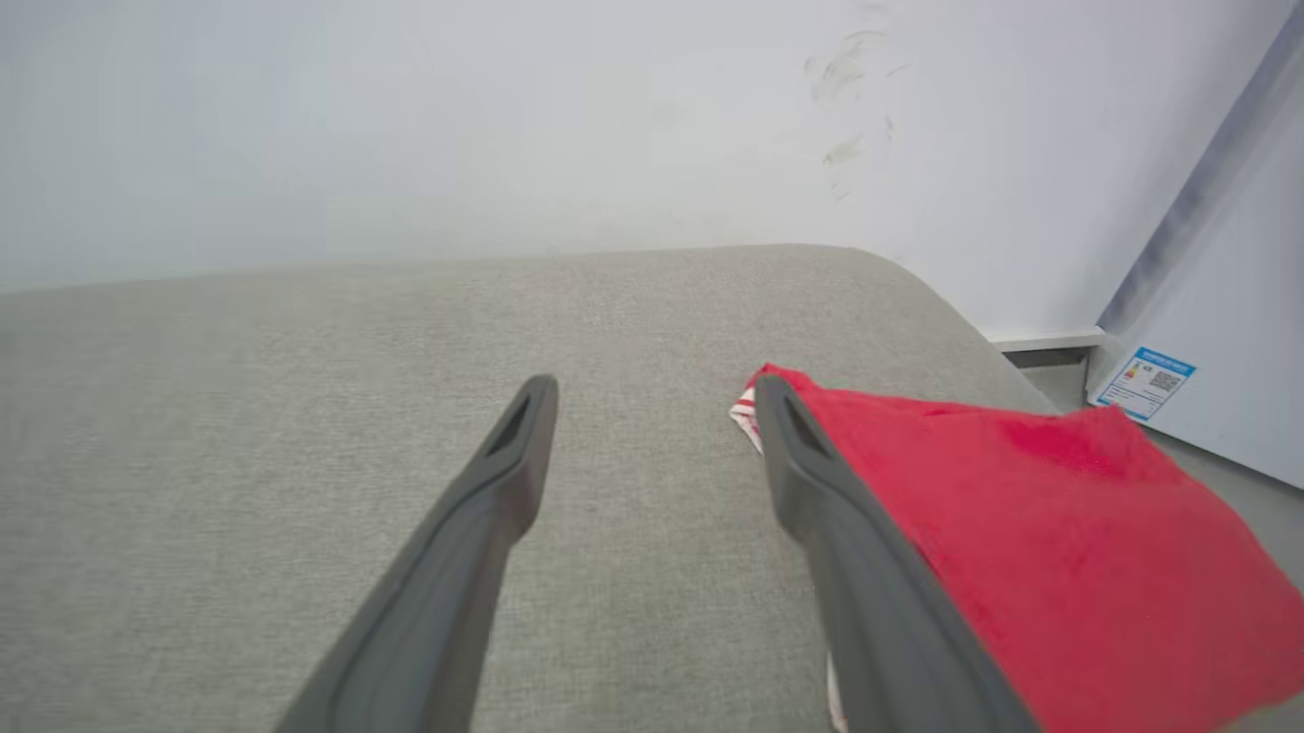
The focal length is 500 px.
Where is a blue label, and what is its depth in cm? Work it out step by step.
Position in the image: (1146, 380)
Edges: (1124, 366), (1166, 402)
Apparent span = √((1166 - 1124)² + (402 - 366)²) = 55 px
Real span ≈ 7.9 cm
Depth = focal length × real span / apparent span = 500 × 7.9 / 55 = 71.8 cm
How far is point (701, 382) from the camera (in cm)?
27.9
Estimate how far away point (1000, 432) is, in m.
0.242
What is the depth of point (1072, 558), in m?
0.187
